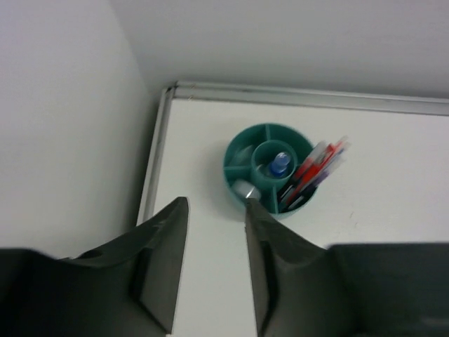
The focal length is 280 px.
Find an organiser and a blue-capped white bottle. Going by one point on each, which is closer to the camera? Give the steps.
Organiser: pixel (259, 154), depth ~ 40.7 cm
Blue-capped white bottle: pixel (276, 168), depth ~ 36.0 cm
Depths: 36.0 < 40.7
Closer to the camera: blue-capped white bottle
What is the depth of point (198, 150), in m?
0.525
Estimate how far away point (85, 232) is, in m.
0.427
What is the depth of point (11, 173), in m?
0.280
